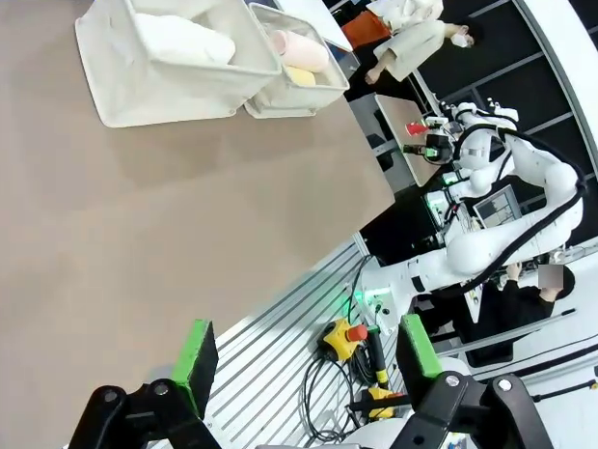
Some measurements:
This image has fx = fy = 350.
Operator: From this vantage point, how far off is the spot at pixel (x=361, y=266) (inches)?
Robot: 42.7 in.
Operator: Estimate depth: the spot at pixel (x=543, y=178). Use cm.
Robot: 80.3 cm.
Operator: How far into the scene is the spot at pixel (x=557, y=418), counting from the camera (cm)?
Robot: 175.1 cm.
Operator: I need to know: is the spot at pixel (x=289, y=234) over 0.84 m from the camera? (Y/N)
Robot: N.
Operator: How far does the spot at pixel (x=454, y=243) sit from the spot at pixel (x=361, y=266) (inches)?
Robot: 12.8 in.
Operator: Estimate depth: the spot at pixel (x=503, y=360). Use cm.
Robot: 215.3 cm.
